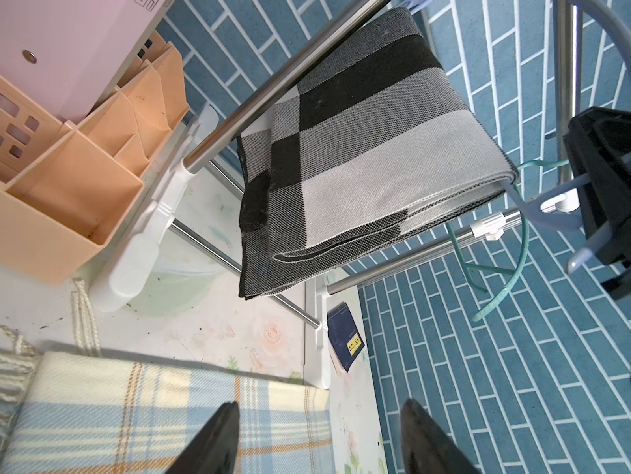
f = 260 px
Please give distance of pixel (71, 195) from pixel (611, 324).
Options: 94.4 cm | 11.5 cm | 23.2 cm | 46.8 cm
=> 94.4 cm
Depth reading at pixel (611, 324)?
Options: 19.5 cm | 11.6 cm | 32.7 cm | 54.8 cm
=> 54.8 cm
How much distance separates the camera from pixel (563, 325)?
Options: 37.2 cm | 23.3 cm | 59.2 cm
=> 59.2 cm
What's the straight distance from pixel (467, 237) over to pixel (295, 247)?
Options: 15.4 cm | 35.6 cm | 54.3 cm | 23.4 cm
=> 35.6 cm
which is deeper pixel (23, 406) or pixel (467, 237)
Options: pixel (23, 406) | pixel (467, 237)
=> pixel (467, 237)
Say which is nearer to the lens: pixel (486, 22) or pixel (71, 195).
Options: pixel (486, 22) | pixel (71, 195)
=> pixel (71, 195)
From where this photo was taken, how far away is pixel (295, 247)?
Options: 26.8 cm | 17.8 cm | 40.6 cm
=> 26.8 cm
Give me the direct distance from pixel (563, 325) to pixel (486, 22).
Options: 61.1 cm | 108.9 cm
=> 61.1 cm
